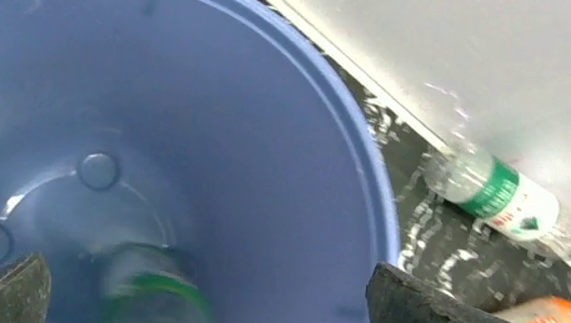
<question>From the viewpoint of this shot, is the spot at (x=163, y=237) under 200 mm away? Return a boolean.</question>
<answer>False</answer>
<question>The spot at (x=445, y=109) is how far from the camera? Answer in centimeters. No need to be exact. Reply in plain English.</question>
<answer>Seen from the camera, the spot at (x=445, y=109) lies at a depth of 60 cm.</answer>
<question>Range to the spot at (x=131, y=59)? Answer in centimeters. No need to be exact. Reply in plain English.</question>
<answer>Looking through the camera, the spot at (x=131, y=59) is about 32 cm away.</answer>
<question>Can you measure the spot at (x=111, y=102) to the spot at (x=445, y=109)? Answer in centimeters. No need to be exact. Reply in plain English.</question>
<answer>distance from the spot at (x=111, y=102) to the spot at (x=445, y=109) is roughly 37 cm</answer>
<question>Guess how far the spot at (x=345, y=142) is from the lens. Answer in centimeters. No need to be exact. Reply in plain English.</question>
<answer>In camera coordinates, the spot at (x=345, y=142) has a depth of 29 cm.</answer>
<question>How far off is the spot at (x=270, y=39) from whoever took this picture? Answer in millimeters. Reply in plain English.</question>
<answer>The range from the camera to the spot at (x=270, y=39) is 285 mm.</answer>
